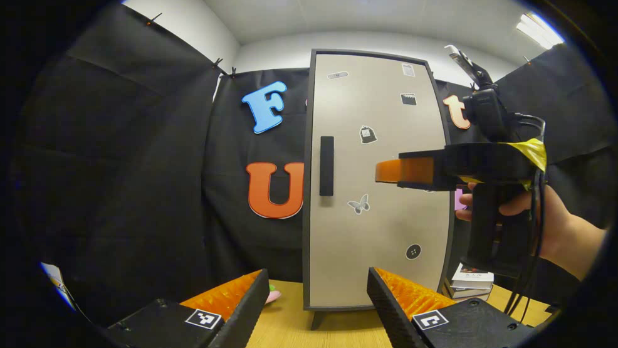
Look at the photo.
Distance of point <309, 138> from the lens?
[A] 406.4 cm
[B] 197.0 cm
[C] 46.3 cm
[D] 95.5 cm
C
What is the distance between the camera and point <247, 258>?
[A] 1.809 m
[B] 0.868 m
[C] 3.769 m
B
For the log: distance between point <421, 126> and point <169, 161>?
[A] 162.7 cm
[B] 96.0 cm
B
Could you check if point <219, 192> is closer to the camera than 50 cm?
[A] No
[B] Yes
A
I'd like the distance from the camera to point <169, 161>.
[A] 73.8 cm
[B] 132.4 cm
A
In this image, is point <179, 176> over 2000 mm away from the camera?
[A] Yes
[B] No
B
